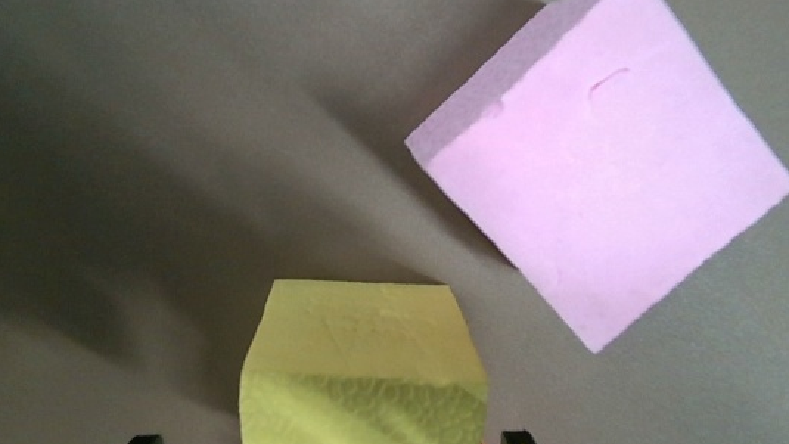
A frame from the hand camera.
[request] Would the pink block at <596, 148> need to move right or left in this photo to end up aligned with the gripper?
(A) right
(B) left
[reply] B
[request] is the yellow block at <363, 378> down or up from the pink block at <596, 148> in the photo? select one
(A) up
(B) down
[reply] B
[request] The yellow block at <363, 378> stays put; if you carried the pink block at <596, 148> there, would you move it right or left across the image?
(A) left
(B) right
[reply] A
